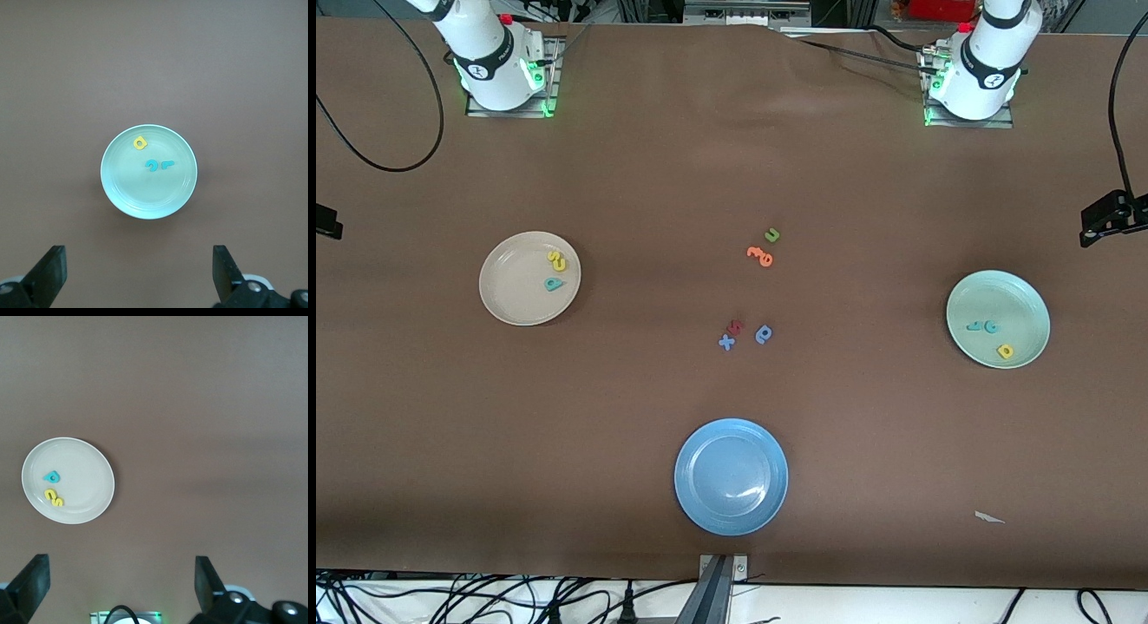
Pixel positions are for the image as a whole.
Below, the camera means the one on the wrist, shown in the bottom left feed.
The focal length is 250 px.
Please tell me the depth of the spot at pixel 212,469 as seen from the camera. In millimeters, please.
555 mm

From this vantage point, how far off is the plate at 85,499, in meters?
0.557 m

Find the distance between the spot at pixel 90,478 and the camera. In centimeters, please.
54.2 cm

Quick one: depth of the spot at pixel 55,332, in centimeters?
45.3 cm

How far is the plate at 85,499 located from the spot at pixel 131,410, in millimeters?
225 mm

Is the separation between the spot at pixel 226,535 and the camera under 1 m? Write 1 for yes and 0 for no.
1

